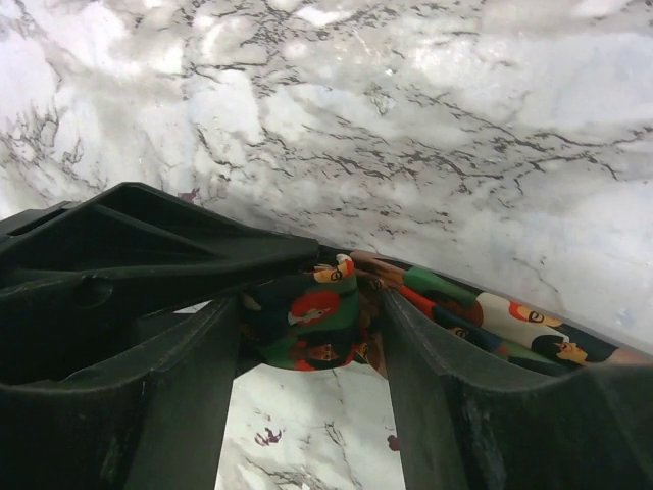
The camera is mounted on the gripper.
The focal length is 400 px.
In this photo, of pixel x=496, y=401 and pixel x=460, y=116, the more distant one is pixel x=460, y=116.
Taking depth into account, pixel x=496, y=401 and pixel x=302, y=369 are 110 mm apart.
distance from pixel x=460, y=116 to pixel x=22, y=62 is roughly 280 mm
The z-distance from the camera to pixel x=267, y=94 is 160 mm.
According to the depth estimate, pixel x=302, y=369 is 151 mm from the camera.
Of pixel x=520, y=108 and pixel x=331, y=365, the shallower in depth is pixel x=520, y=108.
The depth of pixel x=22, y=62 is 253 mm.
